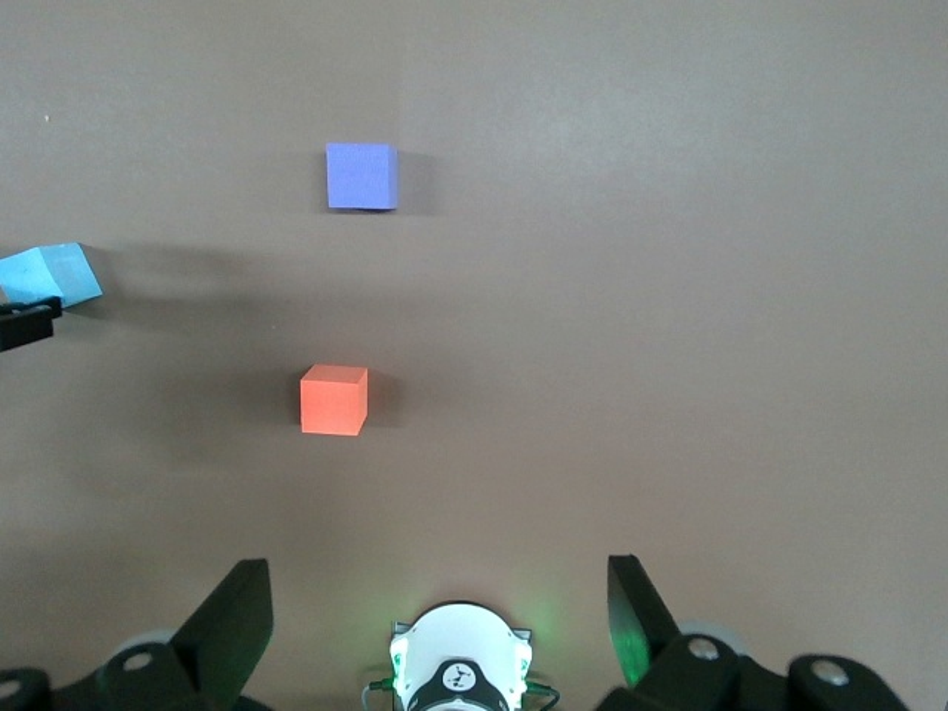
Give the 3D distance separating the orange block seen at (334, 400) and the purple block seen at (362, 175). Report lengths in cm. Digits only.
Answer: 23.4
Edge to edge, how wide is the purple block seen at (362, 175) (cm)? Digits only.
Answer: 6.8
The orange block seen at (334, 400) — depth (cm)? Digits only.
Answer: 61.3
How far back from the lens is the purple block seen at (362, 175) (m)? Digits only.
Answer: 0.550
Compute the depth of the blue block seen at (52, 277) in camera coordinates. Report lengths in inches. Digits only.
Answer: 22.9
